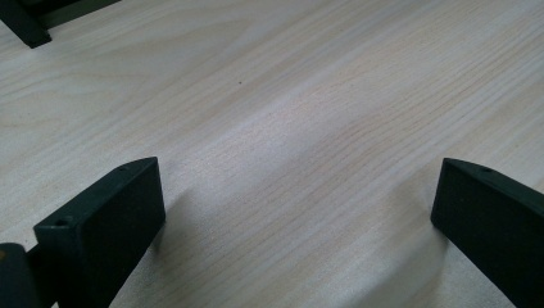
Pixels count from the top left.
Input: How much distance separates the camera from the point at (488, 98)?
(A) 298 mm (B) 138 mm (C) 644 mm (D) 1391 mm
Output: B
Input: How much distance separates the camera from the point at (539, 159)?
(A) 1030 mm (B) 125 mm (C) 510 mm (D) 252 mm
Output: B
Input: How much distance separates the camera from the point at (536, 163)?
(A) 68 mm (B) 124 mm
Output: B
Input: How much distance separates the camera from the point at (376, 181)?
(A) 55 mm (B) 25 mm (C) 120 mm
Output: C
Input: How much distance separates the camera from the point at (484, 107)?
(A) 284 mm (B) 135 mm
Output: B
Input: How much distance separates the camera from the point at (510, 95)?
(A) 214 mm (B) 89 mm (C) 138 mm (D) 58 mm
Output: C
